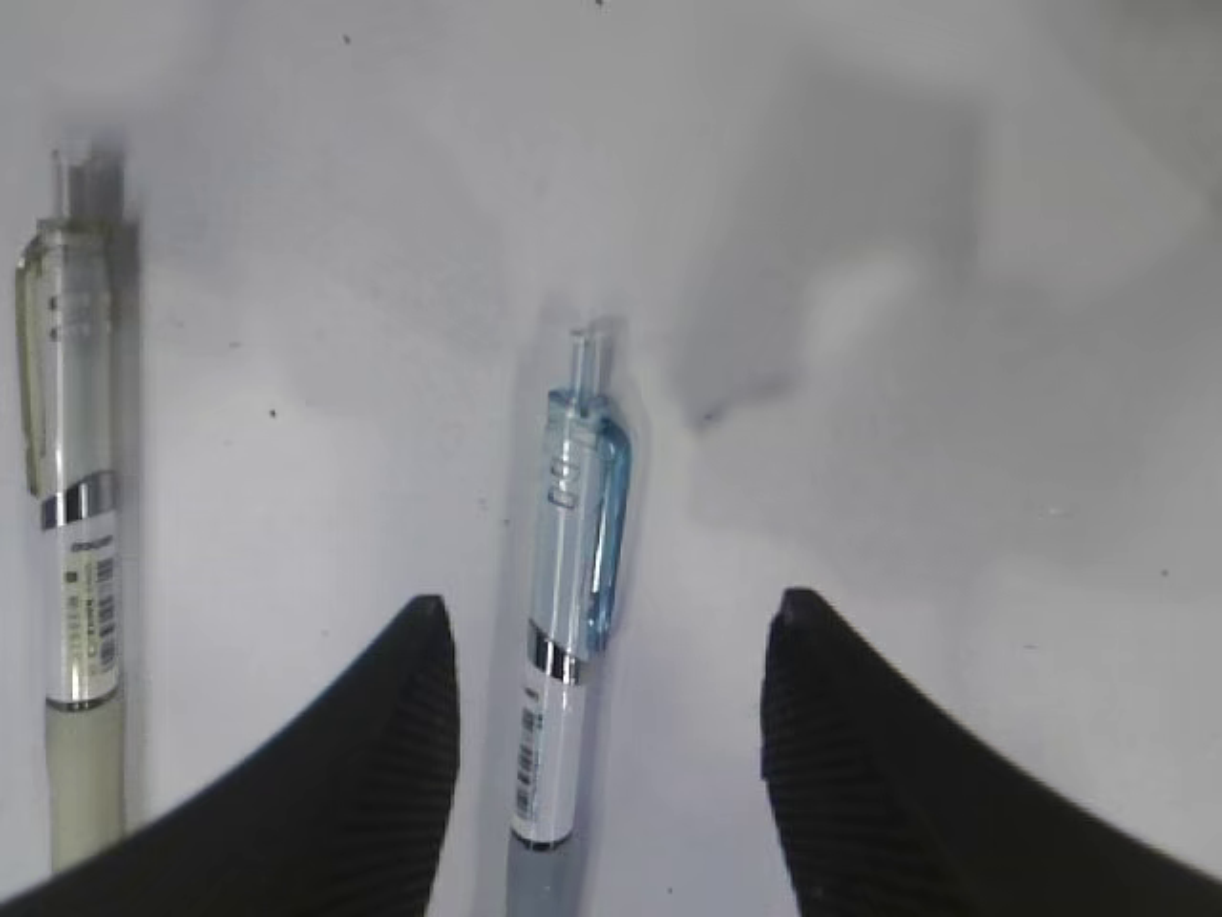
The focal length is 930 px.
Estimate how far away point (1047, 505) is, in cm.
17.4
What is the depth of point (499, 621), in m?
0.175
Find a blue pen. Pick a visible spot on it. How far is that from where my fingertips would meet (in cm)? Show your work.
Where the fingertips would meet: at (605, 618), depth: about 12.1 cm
Blue pen: at (587, 449), depth: about 16.1 cm
Ahead = object depth - fingertip depth = 16.1 - 12.1 = 4.0 cm
Right of the fingertips: about -0.4 cm
Down from the fingertips: about -2.1 cm
Total distance = sqrt(ahead^2 + right^2 + down^2) = sqrt(4.0^2 + (-0.4)^2 + (-2.1)^2) = 4.5 cm
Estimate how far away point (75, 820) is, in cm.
17.2
